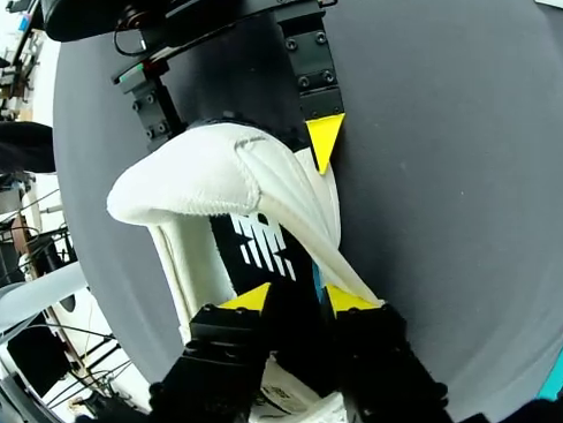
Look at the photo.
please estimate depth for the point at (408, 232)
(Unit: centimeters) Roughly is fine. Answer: 15 cm, roughly.
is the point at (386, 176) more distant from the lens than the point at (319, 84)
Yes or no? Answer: yes
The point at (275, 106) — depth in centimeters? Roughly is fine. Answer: Somewhere near 16 cm.
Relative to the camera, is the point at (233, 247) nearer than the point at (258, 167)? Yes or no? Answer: no
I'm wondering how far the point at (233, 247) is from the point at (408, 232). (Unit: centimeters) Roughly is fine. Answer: That's roughly 12 cm.
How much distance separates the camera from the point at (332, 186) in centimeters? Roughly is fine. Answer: About 14 cm.
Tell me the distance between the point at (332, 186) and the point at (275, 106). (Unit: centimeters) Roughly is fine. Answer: Estimated: 7 cm.
